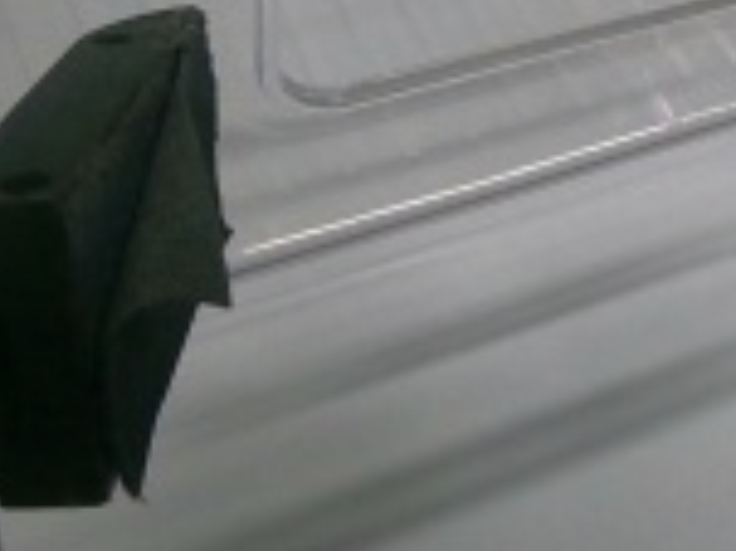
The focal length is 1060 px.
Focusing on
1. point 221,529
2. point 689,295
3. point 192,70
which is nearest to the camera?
point 192,70

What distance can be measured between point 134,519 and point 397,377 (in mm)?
39

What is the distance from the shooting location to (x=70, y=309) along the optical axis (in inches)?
3.12

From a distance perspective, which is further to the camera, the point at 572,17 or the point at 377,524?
the point at 572,17

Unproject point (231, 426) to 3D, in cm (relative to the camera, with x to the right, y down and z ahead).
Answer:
(-1.8, 2.0, 14.8)

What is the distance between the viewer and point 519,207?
0.167 meters

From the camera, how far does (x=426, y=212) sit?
0.165 meters

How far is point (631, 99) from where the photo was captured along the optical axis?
0.176 meters

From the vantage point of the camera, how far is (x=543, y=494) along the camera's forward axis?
5.77 inches

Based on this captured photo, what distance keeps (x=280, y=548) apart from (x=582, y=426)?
0.045 meters

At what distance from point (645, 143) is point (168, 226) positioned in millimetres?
105

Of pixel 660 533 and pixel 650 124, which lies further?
pixel 650 124

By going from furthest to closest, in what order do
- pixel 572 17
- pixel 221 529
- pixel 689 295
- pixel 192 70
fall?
pixel 572 17, pixel 689 295, pixel 221 529, pixel 192 70

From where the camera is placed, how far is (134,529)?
14.1 cm

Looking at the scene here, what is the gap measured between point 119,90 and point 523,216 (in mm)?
90

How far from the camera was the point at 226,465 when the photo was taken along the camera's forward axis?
5.75 inches

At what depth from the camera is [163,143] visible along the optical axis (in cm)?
9.3

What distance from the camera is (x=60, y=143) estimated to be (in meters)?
0.082

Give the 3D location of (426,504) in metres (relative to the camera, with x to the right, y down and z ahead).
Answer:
(0.008, 0.030, 0.145)

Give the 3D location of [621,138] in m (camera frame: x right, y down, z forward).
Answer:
(0.043, -0.023, 0.174)

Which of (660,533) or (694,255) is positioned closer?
(660,533)

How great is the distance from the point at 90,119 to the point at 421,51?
10.2 centimetres
